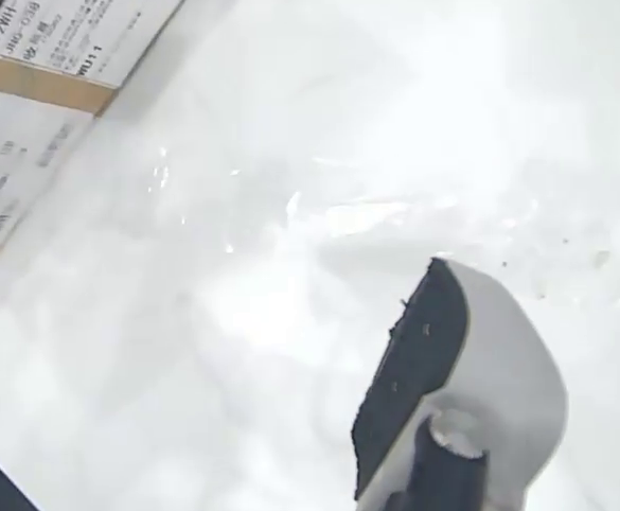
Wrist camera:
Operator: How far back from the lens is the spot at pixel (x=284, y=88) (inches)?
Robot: 9.0 inches
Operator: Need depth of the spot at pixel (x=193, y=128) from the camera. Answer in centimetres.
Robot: 23.9 centimetres
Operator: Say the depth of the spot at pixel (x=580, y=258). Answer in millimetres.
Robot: 217 millimetres
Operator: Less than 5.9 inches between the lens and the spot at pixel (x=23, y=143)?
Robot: no
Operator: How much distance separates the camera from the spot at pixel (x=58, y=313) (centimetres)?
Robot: 26.9 centimetres
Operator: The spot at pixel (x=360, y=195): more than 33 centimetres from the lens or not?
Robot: no
